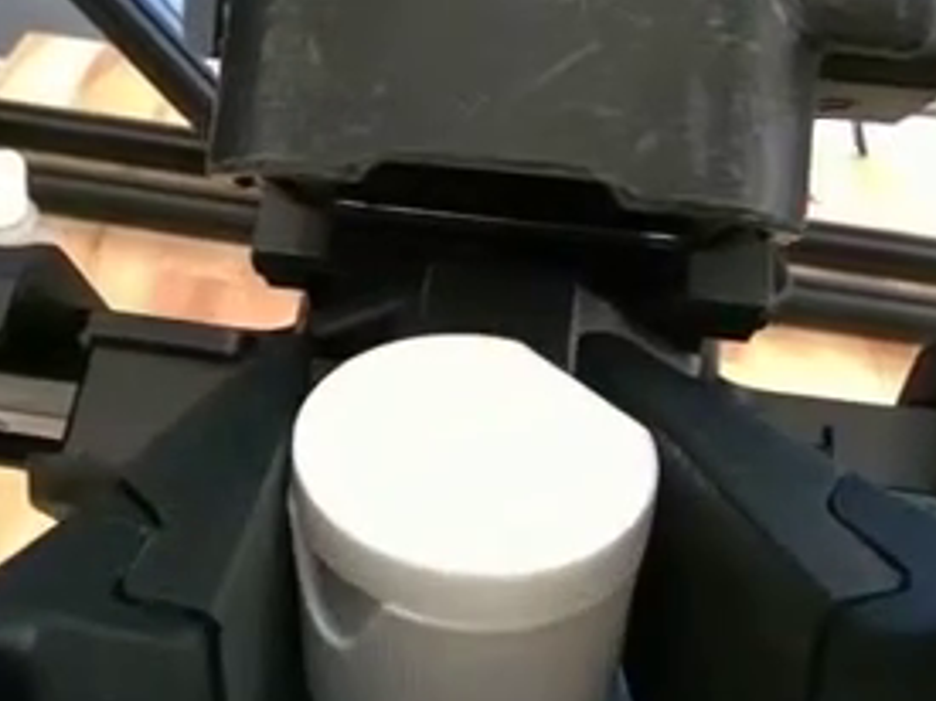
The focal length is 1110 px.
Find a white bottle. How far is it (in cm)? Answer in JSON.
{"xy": [471, 467], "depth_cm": 7.8}
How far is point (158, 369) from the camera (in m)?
0.134
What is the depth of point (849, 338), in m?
0.562
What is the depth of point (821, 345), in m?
0.555
